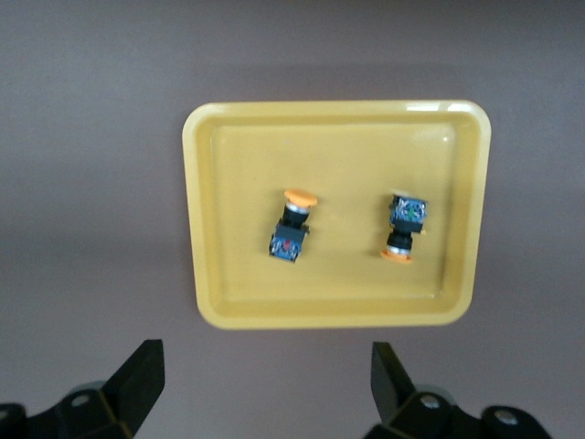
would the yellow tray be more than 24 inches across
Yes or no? no
